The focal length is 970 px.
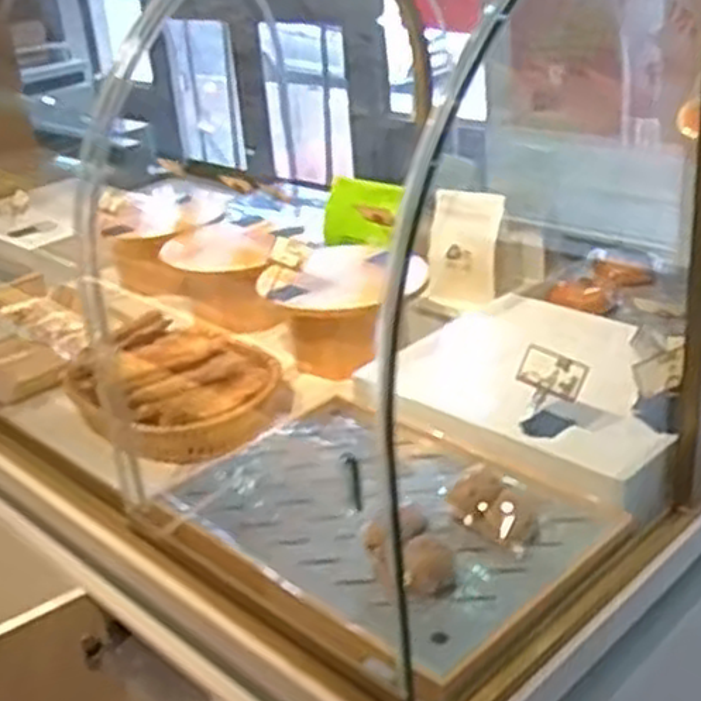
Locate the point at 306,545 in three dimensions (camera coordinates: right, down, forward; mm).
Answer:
(-52, 228, 1142)

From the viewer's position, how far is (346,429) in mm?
1333

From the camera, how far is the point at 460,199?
69.45 inches

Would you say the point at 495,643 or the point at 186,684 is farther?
the point at 186,684

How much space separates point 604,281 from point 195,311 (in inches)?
30.49

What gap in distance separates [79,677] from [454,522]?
64.3 centimetres

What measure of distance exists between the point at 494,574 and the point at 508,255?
0.887 meters

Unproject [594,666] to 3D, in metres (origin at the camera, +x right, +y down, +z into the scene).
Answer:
(0.275, 0.356, 1.105)

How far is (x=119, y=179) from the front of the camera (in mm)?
2709

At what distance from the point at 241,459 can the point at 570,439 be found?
0.429 meters

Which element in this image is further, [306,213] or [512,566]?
[306,213]

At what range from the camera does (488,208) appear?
1747 millimetres

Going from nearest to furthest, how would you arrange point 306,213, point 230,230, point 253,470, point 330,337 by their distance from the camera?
point 253,470 < point 330,337 < point 230,230 < point 306,213

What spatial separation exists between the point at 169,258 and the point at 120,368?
0.488 meters

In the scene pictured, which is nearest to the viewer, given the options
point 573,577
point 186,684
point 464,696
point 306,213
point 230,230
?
point 464,696

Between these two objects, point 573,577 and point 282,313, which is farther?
point 282,313

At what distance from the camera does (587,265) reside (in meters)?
1.697

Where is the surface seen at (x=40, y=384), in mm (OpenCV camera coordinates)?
(-509, 55, 1579)

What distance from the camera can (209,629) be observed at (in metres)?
1.410

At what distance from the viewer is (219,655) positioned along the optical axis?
55.46 inches

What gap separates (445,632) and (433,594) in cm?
5.0

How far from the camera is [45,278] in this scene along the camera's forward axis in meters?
2.053

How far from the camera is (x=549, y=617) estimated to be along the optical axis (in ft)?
3.421
